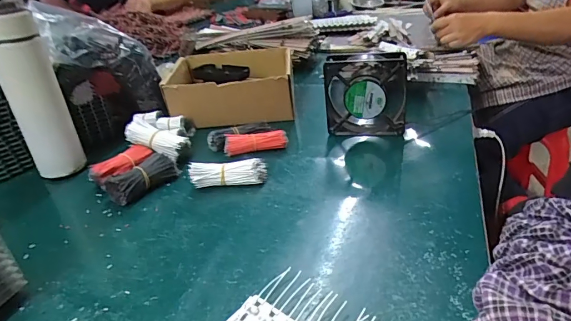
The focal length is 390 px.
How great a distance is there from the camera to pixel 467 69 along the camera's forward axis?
2.446ft

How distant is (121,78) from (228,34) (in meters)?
0.444

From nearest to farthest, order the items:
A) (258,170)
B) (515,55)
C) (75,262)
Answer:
(75,262)
(258,170)
(515,55)

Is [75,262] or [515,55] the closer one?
[75,262]

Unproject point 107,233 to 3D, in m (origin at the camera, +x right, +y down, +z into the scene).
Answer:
(-0.210, 0.086, 0.477)

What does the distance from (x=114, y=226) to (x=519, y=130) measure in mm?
1035

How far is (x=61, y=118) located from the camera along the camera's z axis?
0.589 metres

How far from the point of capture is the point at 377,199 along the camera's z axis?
46.4cm

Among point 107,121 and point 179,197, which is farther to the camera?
point 107,121

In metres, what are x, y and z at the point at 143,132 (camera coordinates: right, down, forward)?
(-0.218, -0.043, 0.620)

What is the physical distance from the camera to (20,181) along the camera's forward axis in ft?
2.065

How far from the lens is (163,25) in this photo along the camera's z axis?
1455 millimetres

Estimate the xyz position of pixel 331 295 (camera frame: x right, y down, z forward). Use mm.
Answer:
(40, 116, 340)

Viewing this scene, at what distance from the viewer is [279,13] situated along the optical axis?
77.17 inches

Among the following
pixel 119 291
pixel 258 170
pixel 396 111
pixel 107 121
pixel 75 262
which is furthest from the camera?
pixel 107 121

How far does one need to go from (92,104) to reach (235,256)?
45.1 centimetres

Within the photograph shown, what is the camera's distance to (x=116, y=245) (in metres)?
0.453

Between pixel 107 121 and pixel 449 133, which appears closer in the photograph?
pixel 449 133

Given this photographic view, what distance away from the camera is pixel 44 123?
579mm

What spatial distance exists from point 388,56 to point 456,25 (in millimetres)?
460

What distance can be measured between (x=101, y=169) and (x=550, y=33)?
0.983 metres

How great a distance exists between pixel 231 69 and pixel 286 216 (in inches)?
16.23

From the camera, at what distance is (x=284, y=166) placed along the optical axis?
1.852ft
